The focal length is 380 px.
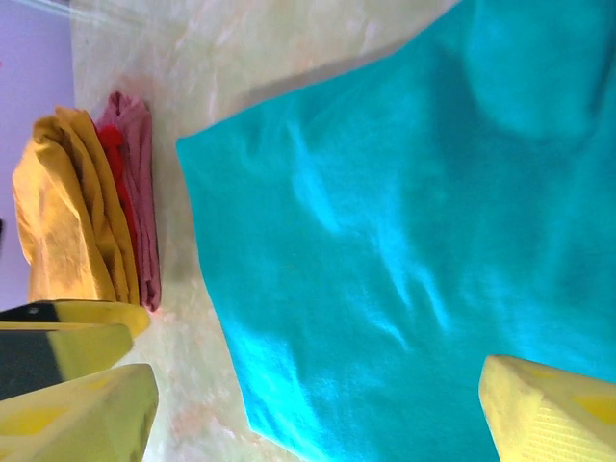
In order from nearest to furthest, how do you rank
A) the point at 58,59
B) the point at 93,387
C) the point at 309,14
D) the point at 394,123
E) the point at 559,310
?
the point at 93,387 → the point at 559,310 → the point at 394,123 → the point at 309,14 → the point at 58,59

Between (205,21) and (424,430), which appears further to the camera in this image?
(205,21)

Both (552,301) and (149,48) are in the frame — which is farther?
(149,48)

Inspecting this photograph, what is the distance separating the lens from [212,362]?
1.008 ft

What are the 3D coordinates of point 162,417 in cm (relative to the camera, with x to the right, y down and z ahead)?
(-15.4, 19.3, 38.6)

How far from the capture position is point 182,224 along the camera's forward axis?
33.2 centimetres

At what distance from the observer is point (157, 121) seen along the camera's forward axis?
1.176ft

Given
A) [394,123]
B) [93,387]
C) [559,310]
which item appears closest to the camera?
[93,387]

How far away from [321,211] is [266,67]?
0.12 meters

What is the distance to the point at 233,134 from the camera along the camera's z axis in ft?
0.68

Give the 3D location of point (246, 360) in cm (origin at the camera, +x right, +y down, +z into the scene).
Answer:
(-3.8, 7.6, 22.2)

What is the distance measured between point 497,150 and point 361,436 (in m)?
0.13

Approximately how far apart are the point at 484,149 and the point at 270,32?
168 millimetres

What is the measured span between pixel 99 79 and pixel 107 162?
0.673 feet

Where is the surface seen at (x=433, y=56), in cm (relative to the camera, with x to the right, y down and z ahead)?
(4.4, -6.2, 13.2)

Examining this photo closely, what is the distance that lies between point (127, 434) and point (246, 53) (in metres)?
0.24

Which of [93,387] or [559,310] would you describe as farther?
[559,310]

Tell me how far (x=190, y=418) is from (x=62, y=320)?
0.15 metres

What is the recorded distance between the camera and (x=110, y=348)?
0.19m

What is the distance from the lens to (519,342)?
0.12 m

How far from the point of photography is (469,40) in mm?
125

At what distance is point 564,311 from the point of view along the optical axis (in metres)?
0.11

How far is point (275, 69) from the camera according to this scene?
0.23 m
